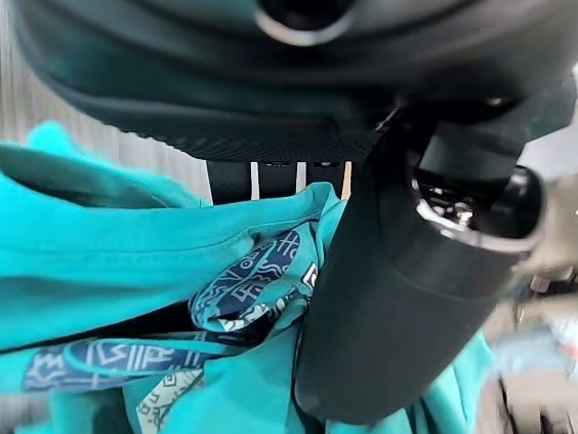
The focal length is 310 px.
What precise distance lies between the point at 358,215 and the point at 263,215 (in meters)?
0.052

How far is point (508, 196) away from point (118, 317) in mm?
106

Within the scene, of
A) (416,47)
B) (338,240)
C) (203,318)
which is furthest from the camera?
(203,318)

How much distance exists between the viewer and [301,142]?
0.235 feet

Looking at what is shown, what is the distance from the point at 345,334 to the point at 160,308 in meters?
0.061

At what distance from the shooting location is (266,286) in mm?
95

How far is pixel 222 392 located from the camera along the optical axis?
8.6 centimetres

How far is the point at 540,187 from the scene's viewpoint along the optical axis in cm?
6.1

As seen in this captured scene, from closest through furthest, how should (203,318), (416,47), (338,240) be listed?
(416,47) < (338,240) < (203,318)

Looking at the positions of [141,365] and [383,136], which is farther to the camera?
[141,365]

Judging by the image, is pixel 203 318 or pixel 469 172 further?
pixel 203 318

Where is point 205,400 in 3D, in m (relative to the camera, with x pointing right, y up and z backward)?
(-0.023, -0.050, -0.085)

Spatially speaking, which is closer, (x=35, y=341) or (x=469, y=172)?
(x=469, y=172)

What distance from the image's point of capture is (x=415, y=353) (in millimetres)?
63

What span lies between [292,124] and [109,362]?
80 mm

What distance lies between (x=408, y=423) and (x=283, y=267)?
0.059 m

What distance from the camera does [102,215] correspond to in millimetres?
89

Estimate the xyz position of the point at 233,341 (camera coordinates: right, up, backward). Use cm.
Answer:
(-1.6, -3.6, -9.1)

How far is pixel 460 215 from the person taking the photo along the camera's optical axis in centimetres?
5.5

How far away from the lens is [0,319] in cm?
8.6

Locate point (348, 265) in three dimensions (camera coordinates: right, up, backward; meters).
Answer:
(0.012, -0.010, -0.063)

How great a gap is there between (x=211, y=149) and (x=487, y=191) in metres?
0.062

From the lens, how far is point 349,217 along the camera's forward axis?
0.207 ft
